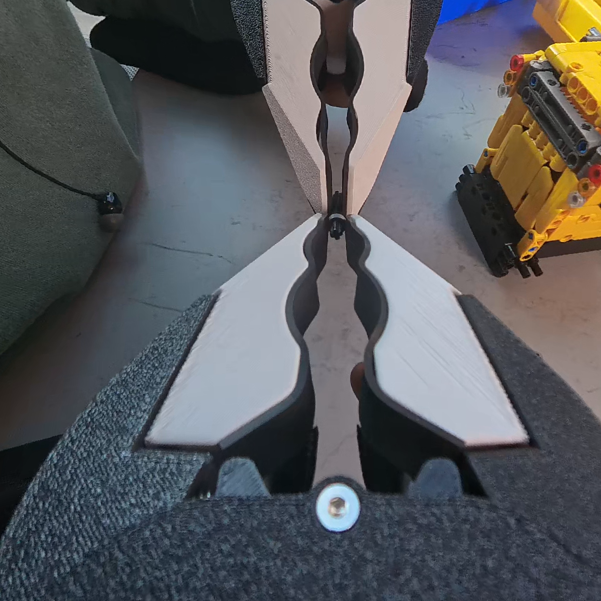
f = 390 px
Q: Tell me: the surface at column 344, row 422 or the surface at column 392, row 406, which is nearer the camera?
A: The surface at column 392, row 406
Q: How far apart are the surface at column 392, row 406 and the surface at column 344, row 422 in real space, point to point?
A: 129 mm
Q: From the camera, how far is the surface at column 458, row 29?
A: 353 mm
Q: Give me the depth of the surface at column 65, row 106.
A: 218 mm
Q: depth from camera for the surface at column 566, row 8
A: 294 mm
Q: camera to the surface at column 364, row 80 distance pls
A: 149 mm
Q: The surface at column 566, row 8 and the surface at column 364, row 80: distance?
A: 308 mm
